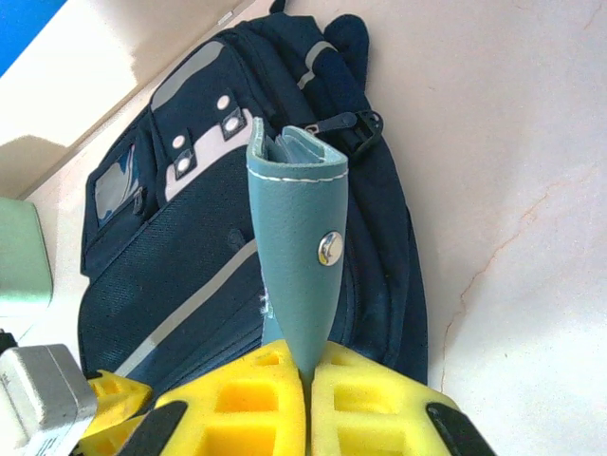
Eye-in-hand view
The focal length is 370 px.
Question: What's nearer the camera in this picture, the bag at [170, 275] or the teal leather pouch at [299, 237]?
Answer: Going with the teal leather pouch.

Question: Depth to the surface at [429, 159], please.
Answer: Close to 31.7 centimetres.

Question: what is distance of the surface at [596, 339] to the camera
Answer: Looks like 24.0 centimetres.

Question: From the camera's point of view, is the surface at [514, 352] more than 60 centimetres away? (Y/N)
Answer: N

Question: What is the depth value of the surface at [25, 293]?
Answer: 53.7 centimetres or so.

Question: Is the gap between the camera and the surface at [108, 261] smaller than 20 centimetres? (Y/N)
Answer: N

